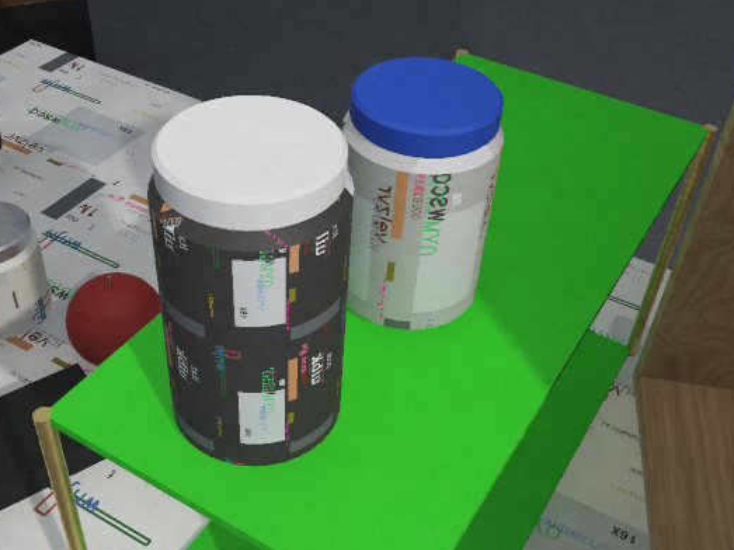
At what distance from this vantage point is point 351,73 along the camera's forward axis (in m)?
2.73

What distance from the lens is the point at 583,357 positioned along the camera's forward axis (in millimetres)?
780

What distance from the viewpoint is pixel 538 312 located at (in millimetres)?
494

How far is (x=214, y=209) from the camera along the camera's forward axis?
1.026 ft

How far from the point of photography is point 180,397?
1.279 feet

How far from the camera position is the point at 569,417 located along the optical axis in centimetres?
72.7

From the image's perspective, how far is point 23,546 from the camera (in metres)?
0.61

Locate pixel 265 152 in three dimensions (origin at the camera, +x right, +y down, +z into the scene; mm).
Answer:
(-37, -44, 331)

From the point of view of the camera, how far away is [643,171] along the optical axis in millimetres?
605

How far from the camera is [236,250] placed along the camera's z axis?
0.32 meters
